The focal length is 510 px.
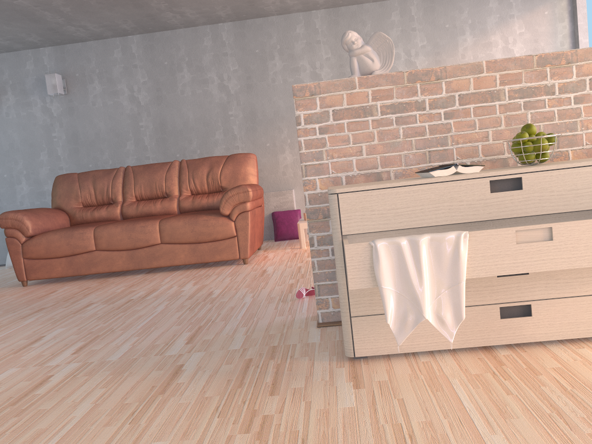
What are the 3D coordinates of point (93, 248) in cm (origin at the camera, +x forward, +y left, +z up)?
(428, 169, -22)

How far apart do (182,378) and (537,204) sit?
1.36 metres

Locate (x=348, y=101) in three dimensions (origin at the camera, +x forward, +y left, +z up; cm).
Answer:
(216, -22, 51)

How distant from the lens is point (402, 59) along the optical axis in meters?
5.66

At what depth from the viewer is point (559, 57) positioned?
6.86 feet

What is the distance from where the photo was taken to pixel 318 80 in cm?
574

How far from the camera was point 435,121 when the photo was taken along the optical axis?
215cm

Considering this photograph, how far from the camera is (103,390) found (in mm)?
1804

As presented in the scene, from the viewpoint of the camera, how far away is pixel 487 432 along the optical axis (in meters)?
1.25

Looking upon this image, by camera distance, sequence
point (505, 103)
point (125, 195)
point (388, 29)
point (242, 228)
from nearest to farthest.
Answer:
point (505, 103) → point (242, 228) → point (125, 195) → point (388, 29)

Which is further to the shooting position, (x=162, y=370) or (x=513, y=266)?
(x=162, y=370)

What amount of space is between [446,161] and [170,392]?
4.62 feet

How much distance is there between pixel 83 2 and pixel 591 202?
4626 mm

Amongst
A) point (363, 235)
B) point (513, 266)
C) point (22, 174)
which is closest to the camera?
point (513, 266)

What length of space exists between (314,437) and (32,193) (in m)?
5.79

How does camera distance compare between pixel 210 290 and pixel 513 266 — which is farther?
pixel 210 290

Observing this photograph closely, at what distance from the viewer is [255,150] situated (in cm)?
586

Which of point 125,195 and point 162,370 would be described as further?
point 125,195

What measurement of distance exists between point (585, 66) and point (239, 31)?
4.35m

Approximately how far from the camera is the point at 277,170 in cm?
586

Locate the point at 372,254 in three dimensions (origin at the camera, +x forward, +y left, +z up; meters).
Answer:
(1.55, -0.23, -0.10)

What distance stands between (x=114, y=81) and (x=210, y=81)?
112cm

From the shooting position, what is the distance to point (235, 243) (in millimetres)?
4197
